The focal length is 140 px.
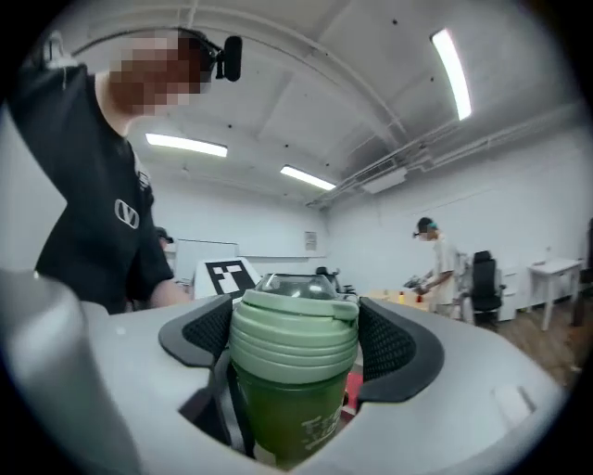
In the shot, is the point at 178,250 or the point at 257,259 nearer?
the point at 178,250

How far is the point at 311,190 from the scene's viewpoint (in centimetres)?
410.3

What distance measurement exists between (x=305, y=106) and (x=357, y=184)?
201.2 centimetres

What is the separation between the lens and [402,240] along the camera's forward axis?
2656mm

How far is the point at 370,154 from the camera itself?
104.88 inches

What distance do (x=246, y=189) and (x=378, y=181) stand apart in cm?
321.7

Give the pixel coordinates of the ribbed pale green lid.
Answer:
[295, 335]

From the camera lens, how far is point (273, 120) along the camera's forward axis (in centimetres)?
195.4

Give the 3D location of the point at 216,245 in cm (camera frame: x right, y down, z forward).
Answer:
(-169.2, 29.3, 275.5)

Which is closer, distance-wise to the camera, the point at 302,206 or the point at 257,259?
the point at 257,259

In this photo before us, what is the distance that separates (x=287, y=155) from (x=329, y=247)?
3.08m

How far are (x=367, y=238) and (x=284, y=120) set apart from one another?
3249 mm

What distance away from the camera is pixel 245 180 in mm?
3358

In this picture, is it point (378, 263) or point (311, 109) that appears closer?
point (311, 109)

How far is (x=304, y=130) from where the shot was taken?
2172 mm

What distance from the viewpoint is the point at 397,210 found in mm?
2814

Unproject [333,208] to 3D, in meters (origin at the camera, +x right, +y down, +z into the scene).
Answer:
(1.272, -0.794, 4.607)

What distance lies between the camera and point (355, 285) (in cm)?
354.7
